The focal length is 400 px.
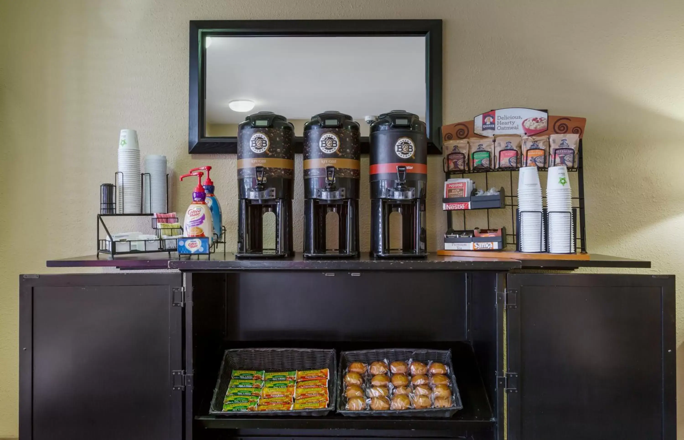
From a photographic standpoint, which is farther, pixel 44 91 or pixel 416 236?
pixel 44 91

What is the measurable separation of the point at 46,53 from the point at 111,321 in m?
1.32

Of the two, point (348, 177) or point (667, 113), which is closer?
point (348, 177)

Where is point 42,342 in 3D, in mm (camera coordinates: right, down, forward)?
(-937, 383, 1256)

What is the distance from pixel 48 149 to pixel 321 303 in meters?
1.38

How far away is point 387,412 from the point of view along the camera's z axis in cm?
134

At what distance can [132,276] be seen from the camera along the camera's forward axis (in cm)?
126

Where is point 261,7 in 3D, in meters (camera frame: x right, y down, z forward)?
(-0.36, -0.93, 1.76)

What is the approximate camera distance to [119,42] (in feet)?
5.84

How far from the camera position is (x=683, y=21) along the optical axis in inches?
68.1

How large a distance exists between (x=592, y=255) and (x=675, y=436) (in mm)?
653

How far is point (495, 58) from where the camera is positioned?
1745 mm

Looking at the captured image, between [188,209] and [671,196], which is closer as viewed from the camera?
[188,209]

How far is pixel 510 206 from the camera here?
172cm

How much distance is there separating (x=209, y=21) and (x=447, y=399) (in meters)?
1.79

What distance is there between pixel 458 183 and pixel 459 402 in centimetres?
78

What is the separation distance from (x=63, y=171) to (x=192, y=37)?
0.82 meters

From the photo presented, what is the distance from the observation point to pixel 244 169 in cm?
139

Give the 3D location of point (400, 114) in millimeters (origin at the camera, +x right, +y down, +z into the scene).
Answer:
(203, -365, 1387)

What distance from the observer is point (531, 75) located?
5.71 ft

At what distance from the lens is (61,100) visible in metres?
1.78
